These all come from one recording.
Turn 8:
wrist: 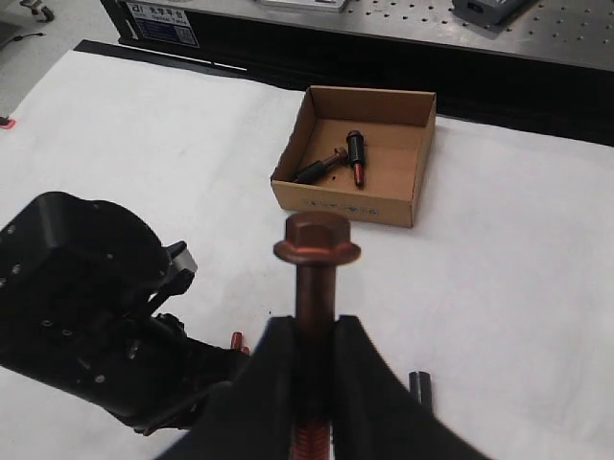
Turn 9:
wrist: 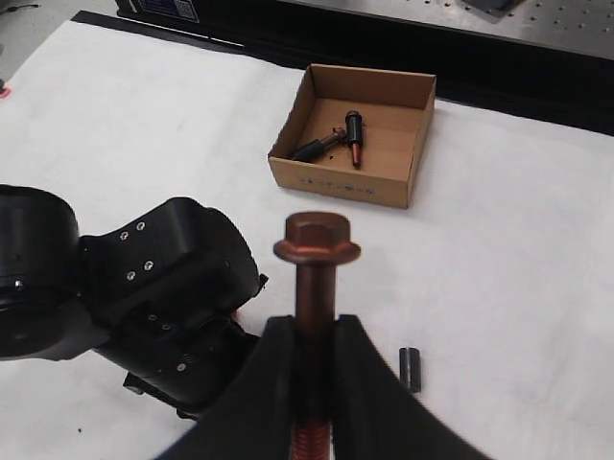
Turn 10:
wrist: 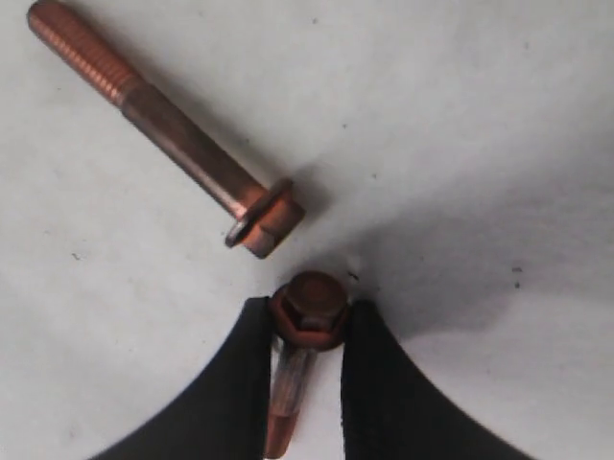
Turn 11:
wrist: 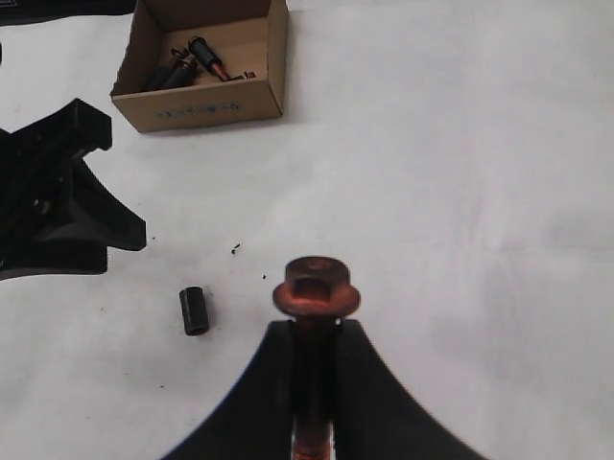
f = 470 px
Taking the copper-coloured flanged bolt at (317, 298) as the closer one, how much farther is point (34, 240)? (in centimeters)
Approximately 13.5cm.

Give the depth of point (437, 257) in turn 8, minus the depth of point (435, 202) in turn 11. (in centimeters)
8.7cm.

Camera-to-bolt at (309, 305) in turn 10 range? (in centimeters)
Approximately 10.1cm.

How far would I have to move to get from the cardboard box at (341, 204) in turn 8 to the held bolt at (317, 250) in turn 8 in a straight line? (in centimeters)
Approximately 37.6cm.

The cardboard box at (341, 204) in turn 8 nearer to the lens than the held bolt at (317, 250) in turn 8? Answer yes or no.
No.

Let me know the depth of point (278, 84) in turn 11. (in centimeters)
Approximately 43.4cm.

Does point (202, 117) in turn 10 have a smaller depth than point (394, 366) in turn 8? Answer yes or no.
Yes.

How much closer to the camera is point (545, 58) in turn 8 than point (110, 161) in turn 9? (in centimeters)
10.0cm.

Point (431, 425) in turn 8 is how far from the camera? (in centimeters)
Approximately 7.3cm.

